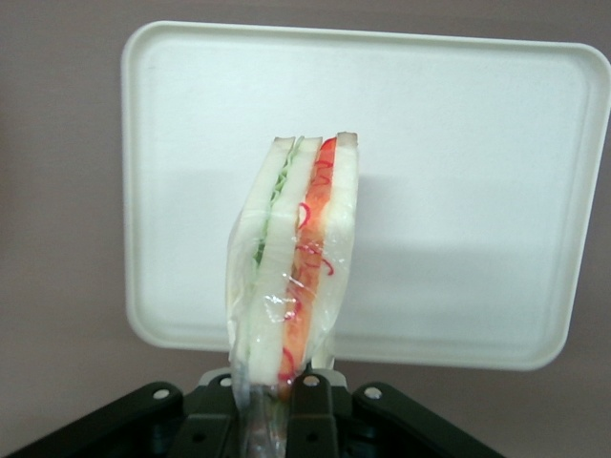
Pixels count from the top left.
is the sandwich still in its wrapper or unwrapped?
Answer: It's still in a clear plastic wrapper.
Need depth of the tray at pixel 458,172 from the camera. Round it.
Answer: Depth: 30 centimeters.
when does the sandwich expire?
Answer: Can't tell, there's no readable expiry date in the photo.
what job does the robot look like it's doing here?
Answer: moving a wrapped sandwich over a tray
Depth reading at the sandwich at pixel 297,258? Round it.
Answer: The sandwich at pixel 297,258 sits about 13 centimeters away.
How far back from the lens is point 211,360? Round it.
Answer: 34 centimeters, roughly.
